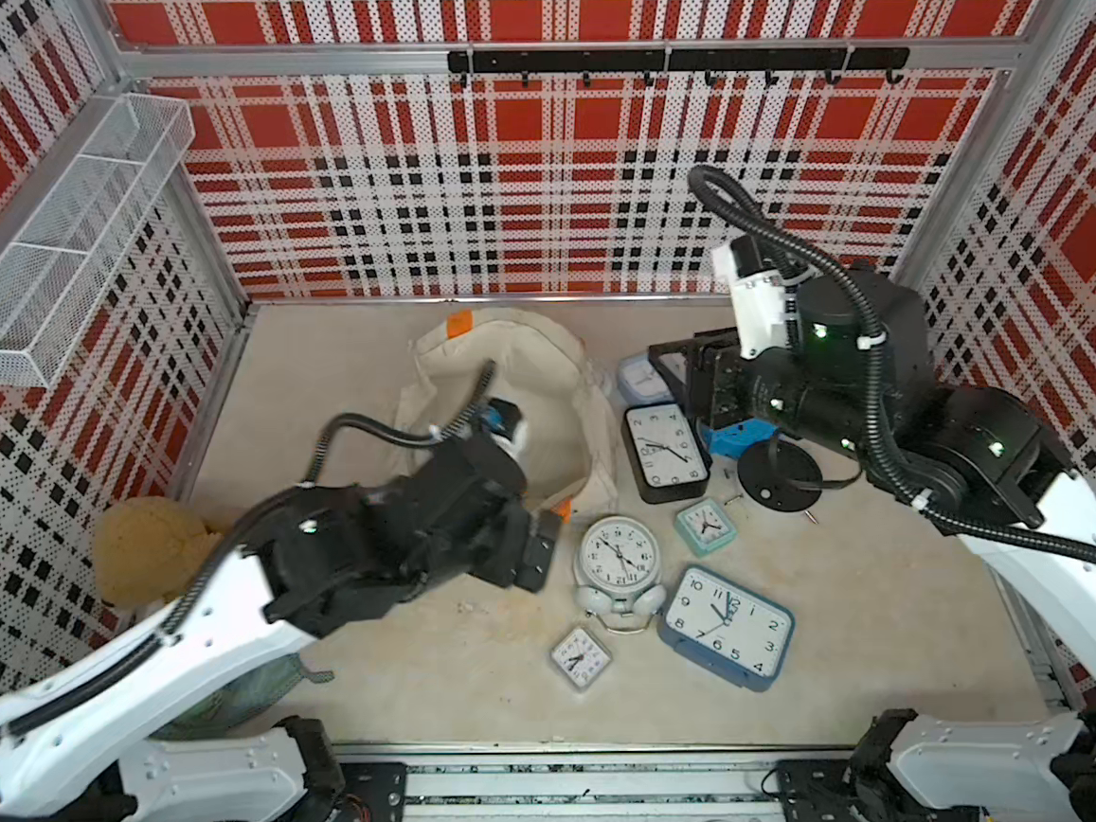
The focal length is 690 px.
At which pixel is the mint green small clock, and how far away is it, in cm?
(706, 527), 93.2 cm
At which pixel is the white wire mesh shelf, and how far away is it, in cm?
(22, 325), 69.4 cm
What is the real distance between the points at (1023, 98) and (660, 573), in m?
0.799
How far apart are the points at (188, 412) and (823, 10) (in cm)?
109.5
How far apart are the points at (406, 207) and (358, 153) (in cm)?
12.0
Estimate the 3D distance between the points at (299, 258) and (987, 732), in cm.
111.7
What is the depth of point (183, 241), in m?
1.108
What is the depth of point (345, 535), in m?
0.430
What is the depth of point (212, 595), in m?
0.417
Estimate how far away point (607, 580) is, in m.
0.866
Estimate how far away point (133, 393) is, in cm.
96.6
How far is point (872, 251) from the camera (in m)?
1.196
